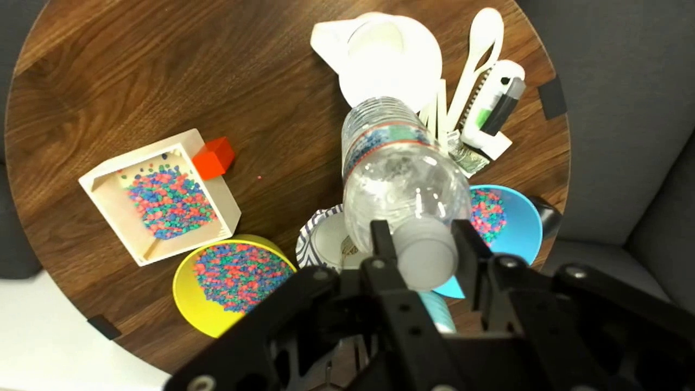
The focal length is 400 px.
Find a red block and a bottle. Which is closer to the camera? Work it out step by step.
Red block: at (213, 159), depth ~ 46.4 cm
Bottle: at (406, 183), depth ~ 18.5 cm
Compare the depths: 18.5 < 46.4
Closer to the camera: bottle
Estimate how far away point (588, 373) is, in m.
0.074
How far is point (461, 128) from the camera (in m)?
0.522
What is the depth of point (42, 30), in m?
0.449
